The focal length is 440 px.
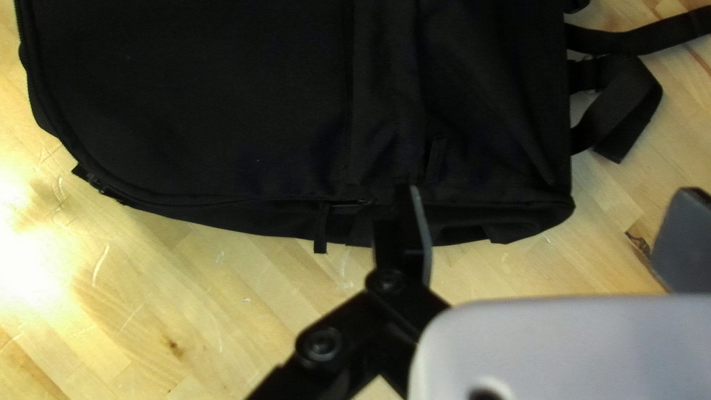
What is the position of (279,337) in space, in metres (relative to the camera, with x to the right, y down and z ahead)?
(-0.066, 0.121, 0.390)

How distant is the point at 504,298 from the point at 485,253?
44 mm

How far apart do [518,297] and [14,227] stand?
1.453ft

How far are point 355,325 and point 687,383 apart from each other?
61 mm

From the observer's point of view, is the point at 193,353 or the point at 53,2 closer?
the point at 53,2

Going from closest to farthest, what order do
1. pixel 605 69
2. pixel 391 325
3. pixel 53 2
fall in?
pixel 391 325 → pixel 53 2 → pixel 605 69

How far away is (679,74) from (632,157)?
3.68 inches

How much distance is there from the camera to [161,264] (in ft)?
1.272

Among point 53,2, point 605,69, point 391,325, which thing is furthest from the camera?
point 605,69

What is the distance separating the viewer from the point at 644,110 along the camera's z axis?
38.9cm

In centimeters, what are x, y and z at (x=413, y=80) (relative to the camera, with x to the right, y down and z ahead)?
(3.9, -8.1, 29.7)

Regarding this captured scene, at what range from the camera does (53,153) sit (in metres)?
0.388

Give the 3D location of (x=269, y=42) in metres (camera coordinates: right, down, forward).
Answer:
(-0.058, -0.107, 0.302)

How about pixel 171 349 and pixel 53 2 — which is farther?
pixel 171 349

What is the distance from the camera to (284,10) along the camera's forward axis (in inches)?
11.84

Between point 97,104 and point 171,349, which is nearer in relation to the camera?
point 97,104

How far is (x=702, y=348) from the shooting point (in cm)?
7.0

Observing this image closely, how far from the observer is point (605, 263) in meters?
0.405

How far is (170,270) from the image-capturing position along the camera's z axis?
15.27 inches

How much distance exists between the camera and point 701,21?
0.406 m

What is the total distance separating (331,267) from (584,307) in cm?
32.5

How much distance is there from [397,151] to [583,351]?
0.792 ft

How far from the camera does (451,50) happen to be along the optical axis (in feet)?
0.966
